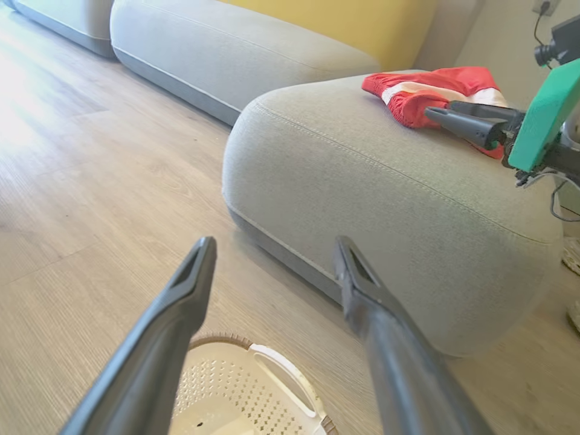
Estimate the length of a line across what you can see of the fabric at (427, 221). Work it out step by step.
True size ≈ 52.8 cm
Edges: (248, 106), (542, 295)
Size in pixels = sqrt((542 - 248)^2 + (295 - 106)^2) = 350 px
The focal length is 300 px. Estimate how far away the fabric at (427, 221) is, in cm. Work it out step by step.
Depth = focal length * true size / size in pixels = 300 * 52.8 / 350 = 45.3 cm
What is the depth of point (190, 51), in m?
1.085
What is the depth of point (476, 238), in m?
0.378
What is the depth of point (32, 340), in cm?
45.6
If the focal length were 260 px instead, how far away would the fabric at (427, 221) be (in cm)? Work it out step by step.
Depth = focal length * true size / size in pixels = 260 * 52.8 / 350 = 39.2 cm
